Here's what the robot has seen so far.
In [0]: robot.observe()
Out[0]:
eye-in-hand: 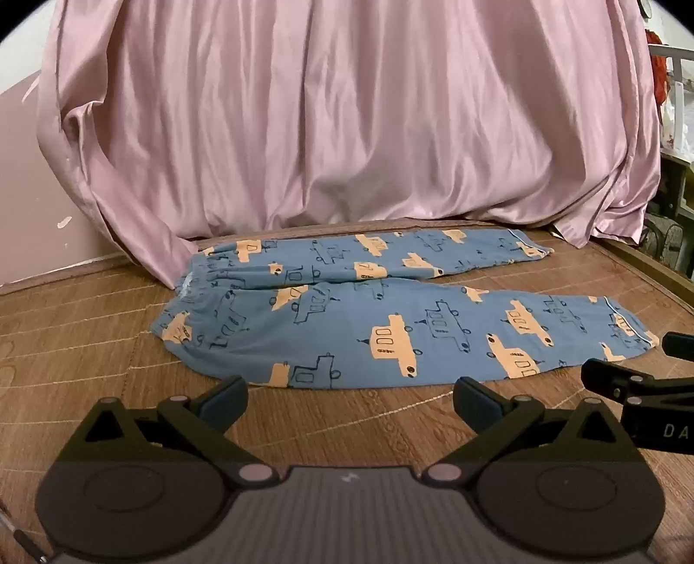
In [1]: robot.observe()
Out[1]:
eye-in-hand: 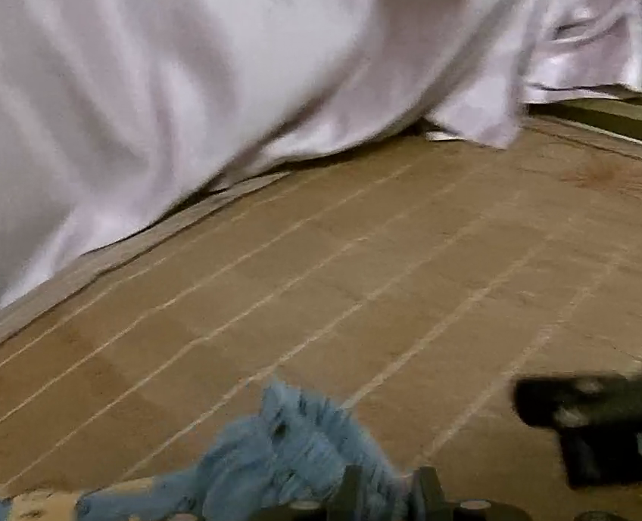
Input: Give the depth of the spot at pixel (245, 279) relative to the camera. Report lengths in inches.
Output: 18 inches
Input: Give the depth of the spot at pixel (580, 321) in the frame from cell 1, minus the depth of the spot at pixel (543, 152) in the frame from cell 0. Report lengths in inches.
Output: -10 inches
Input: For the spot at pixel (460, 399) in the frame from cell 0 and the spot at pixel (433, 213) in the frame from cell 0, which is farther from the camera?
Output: the spot at pixel (433, 213) in the frame from cell 0
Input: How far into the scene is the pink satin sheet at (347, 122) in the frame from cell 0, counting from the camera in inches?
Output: 21 inches
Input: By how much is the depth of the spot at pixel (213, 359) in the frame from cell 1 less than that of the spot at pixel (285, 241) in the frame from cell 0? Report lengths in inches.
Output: 5 inches
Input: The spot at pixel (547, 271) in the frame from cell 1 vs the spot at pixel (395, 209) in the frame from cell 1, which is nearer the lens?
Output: the spot at pixel (547, 271) in the frame from cell 1
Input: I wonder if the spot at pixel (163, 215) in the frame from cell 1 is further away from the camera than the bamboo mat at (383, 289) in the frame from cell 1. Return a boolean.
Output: true
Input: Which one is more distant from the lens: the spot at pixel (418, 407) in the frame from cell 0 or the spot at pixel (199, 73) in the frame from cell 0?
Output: the spot at pixel (199, 73) in the frame from cell 0
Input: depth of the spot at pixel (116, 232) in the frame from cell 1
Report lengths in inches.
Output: 21 inches
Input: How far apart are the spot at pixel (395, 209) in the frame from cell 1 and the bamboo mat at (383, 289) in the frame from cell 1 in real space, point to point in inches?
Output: 5 inches
